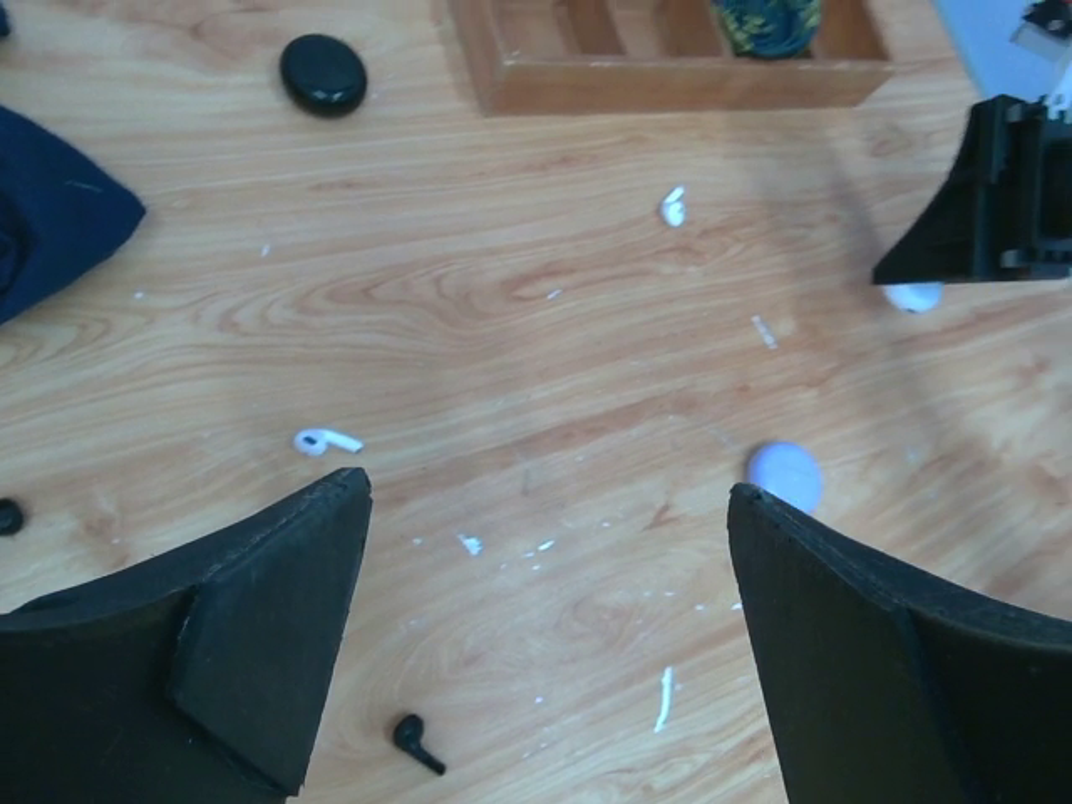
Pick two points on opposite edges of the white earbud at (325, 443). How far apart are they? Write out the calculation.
Actual size ≈ 3.2 cm
Edges: (293, 443), (360, 443)
Size in pixels = 360 − 293 = 67 px
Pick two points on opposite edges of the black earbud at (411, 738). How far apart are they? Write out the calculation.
Actual size ≈ 2.6 cm
Edges: (401, 718), (425, 768)
Size in pixels = √((425 − 401)² + (768 − 718)²) = 55 px
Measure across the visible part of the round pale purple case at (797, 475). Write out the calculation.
Actual size ≈ 5.1 cm
Edges: (751, 452), (823, 488)
Size in pixels = √((823 − 751)² + (488 − 452)²) = 80 px
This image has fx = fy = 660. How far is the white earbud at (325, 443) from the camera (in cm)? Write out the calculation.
Depth = focal length × actual size / size in pixels = 660 × 3.2 / 67 = 31.5 cm
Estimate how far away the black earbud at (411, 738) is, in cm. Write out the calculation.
Depth = focal length × actual size / size in pixels = 660 × 2.6 / 55 = 31.2 cm
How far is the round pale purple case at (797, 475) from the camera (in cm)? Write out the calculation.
Depth = focal length × actual size / size in pixels = 660 × 5.1 / 80 = 42.1 cm
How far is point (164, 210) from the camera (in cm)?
33.6
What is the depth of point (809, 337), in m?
0.468
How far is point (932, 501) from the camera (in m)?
0.467
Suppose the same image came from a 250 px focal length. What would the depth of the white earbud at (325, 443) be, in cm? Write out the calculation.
Depth = focal length × actual size / size in pixels = 250 × 3.2 / 67 = 11.9 cm
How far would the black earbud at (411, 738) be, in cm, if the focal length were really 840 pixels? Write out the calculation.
Depth = focal length × actual size / size in pixels = 840 × 2.6 / 55 = 39.7 cm
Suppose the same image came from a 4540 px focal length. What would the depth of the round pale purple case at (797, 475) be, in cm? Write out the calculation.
Depth = focal length × actual size / size in pixels = 4540 × 5.1 / 80 = 289.4 cm
